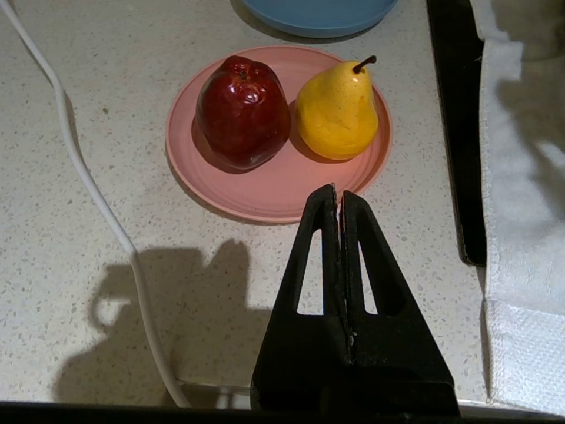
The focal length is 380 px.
(1) What's the camera depth reading for the white towel near (x=555, y=282)? Tell me briefly.
Solution: Close to 11.3 inches.
(2) What's the camera depth reading for the point at (x=498, y=330)? Tell me briefly.
Solution: Close to 10.7 inches.
(3) What's the camera depth reading for the point at (x=504, y=218)? Tell me briefly.
Solution: Close to 12.3 inches.
